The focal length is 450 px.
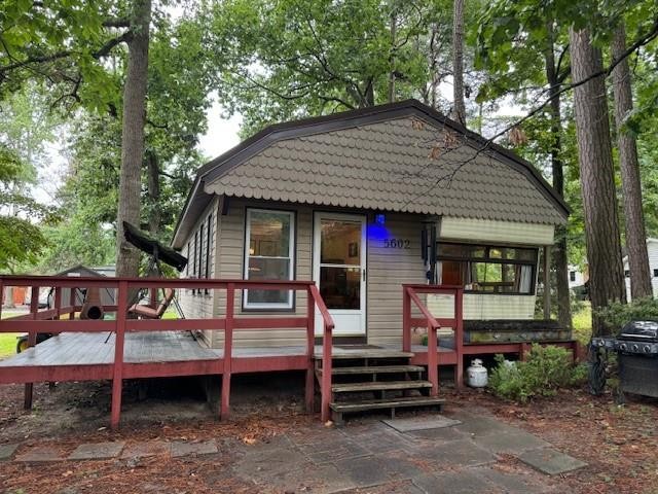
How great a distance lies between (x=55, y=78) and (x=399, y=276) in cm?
804

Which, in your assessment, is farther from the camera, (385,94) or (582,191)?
(385,94)

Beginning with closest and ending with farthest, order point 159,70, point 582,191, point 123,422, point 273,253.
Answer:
1. point 123,422
2. point 273,253
3. point 582,191
4. point 159,70

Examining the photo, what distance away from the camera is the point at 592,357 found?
611 cm

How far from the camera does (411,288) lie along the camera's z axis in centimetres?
597

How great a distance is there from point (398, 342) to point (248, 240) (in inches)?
114

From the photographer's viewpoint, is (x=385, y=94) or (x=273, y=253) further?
(x=385, y=94)

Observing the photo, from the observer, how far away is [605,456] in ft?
13.2

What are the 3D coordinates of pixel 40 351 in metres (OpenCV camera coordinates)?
(-3.67, 1.33, 5.73)

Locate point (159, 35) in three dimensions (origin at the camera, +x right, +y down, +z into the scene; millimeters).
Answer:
(-4804, -6001, 12797)

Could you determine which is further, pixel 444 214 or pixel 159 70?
pixel 159 70

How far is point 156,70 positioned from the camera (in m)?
15.0

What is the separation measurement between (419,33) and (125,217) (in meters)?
12.5

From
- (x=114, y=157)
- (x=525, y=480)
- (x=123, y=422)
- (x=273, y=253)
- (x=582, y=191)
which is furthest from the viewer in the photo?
(x=114, y=157)

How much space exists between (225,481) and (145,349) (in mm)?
3120

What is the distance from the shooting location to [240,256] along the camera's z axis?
21.0 feet

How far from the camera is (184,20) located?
46.1 feet

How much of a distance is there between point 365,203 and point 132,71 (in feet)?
24.1

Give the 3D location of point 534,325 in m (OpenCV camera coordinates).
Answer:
(3.37, 1.29, 7.41)

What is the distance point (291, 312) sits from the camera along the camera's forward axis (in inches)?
258

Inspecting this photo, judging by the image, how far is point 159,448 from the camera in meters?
4.15

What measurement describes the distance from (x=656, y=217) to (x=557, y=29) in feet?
46.3

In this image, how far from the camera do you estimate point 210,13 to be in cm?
1628
